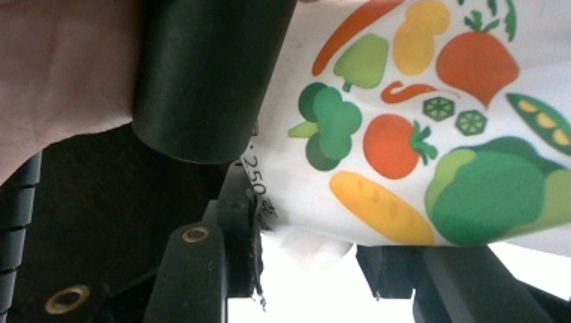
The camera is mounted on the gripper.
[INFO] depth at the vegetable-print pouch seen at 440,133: 0.065 m
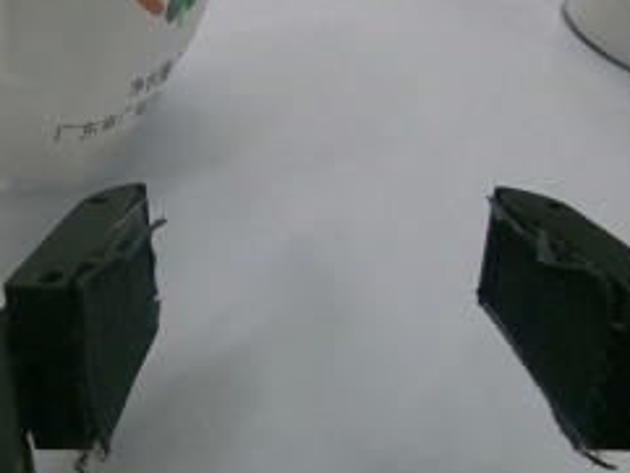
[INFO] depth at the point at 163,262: 0.145 m
